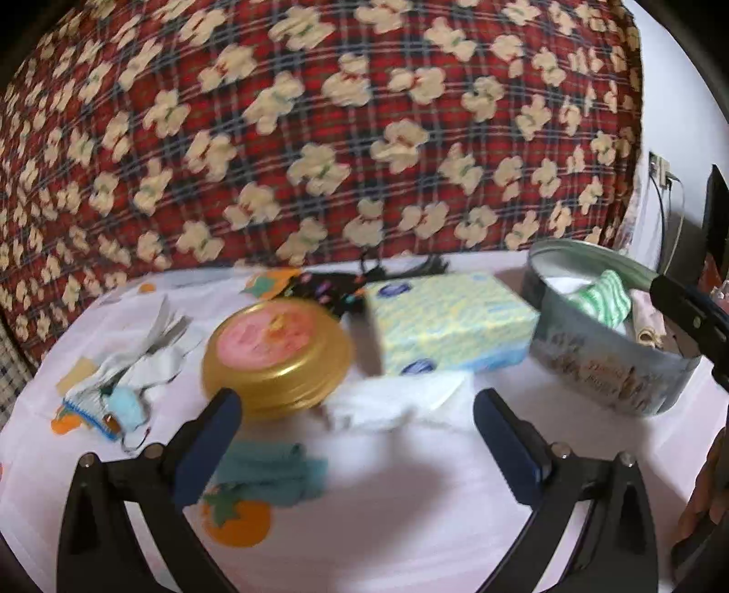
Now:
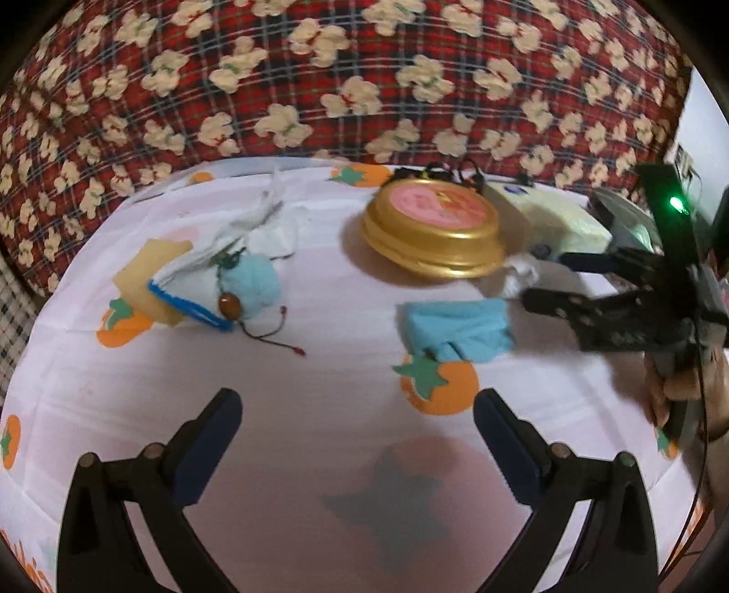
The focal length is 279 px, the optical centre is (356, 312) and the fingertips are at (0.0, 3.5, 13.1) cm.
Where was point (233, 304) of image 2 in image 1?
[114, 422]
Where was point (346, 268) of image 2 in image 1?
[202, 397]
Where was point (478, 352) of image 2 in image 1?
[275, 496]
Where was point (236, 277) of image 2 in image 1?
[112, 403]
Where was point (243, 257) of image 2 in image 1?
[115, 388]
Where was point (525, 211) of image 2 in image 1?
[385, 323]
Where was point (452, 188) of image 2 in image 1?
[297, 306]
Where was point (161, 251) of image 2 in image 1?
[84, 370]
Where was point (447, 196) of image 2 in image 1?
[282, 320]
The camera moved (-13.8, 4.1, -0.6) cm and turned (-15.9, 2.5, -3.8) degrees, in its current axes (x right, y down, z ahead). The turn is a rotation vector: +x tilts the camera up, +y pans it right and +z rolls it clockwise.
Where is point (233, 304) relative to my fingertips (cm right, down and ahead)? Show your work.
In image 1: (114, 422)
Lens distortion: too large to triangulate
Depth ≈ 17.0 cm
Right of the camera ≈ -8.0 cm
Down from the camera ≈ -0.5 cm
From the fingertips = (right, down, depth) − fingertips = (-8.0, -0.5, 17.0) − (0.0, 3.5, 13.1) = (-8.0, -4.0, 3.9) cm
Between the fingers? no
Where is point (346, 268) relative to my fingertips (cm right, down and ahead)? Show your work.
In image 1: (202, 397)
Lens distortion: too large to triangulate
Depth ≈ 22.0 cm
Right of the camera = (x − centre x) × depth ÷ focal length = (346 − 356) × 22.0 ÷ 279 = -0.8 cm
Down from the camera = (y − centre y) × depth ÷ focal length = (268 − 312) × 22.0 ÷ 279 = -3.5 cm
From the fingertips = (right, down, depth) − fingertips = (-0.8, -3.5, 22.0) − (0.0, 3.5, 13.1) = (-0.8, -7.0, 8.9) cm
Between the fingers? no
